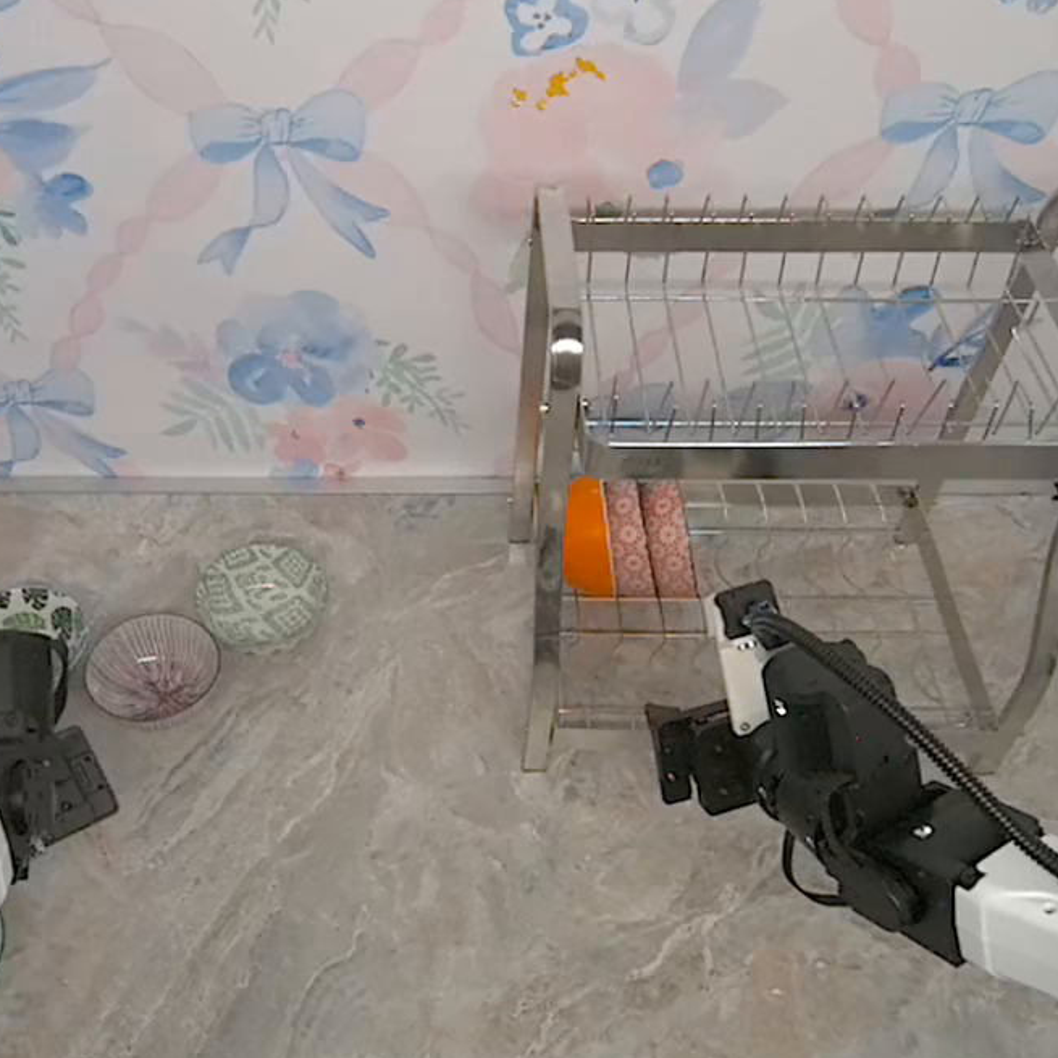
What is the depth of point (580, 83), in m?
0.947
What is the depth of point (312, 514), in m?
1.213
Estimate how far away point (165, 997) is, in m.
0.898
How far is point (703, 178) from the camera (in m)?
1.013
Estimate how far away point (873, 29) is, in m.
0.921
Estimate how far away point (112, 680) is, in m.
1.043
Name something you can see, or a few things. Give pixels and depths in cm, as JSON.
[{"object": "pink purple bowl", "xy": [632, 575], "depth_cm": 104.4}, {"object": "dark patterned bowl", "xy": [674, 561], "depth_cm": 102.9}, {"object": "orange white bowl", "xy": [587, 566], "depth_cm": 103.9}, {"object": "green geometric pattern bowl", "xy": [252, 596], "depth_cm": 111.7}, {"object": "purple glass bowl", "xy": [151, 664], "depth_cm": 106.2}, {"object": "stainless steel dish rack", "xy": [732, 401], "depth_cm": 120.2}]
